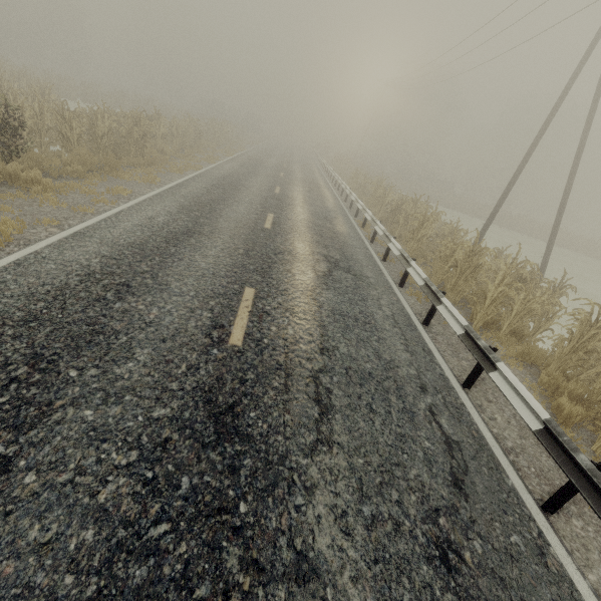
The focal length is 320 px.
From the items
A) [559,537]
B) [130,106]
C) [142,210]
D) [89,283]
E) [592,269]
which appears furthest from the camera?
[130,106]

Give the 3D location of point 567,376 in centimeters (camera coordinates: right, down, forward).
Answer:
(562, 161, 678)

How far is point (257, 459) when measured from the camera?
301 cm

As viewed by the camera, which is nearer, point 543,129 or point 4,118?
point 4,118

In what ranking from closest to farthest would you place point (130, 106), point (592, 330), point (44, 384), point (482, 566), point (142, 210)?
1. point (482, 566)
2. point (44, 384)
3. point (592, 330)
4. point (142, 210)
5. point (130, 106)

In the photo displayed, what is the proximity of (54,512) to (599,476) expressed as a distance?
468 cm

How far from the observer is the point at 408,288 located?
9205mm

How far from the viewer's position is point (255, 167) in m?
20.3

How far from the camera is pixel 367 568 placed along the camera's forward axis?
2487mm

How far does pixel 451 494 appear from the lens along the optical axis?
3344 millimetres

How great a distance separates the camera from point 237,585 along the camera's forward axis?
2.16 m

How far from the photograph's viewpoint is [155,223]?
24.9 feet

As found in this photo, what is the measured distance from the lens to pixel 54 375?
3.21m

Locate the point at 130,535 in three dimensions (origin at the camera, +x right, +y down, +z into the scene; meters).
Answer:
(-1.19, 1.65, 2.24)

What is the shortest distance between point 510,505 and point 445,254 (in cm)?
742

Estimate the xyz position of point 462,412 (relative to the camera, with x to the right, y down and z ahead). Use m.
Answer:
(2.34, 1.63, 4.66)

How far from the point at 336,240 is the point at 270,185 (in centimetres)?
705

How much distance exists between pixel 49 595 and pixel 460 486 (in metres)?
3.60

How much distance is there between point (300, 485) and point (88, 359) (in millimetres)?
2604

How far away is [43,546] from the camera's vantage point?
2.07 metres

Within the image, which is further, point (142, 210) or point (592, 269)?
point (592, 269)

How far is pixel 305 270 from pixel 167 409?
4.87 metres
